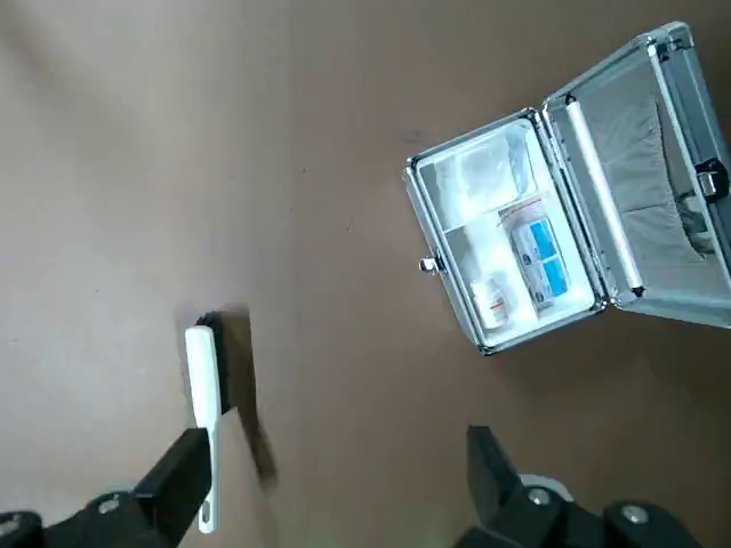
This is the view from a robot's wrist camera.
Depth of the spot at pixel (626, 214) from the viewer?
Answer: about 0.464 m
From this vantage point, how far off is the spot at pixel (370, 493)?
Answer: about 0.668 m
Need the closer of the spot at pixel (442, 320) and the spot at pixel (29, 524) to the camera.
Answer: the spot at pixel (29, 524)
